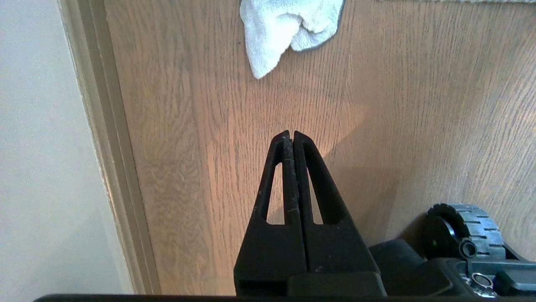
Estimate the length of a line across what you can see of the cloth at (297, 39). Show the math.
Actual size ≈ 12.9 cm
Edge pixels: (244, 39), (329, 39)
Size in the image = 329 - 244 = 85 px
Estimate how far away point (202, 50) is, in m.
0.431
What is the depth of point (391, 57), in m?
0.432
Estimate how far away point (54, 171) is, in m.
0.345
